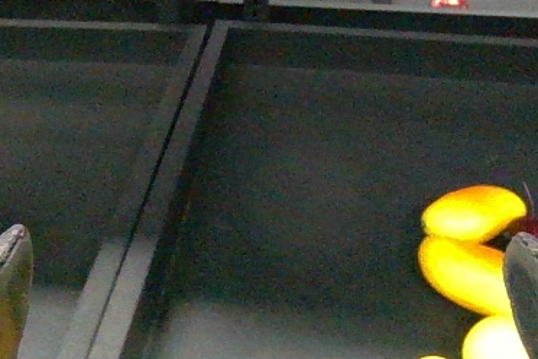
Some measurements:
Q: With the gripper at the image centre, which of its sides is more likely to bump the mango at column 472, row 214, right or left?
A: right
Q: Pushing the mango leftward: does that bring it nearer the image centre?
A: yes
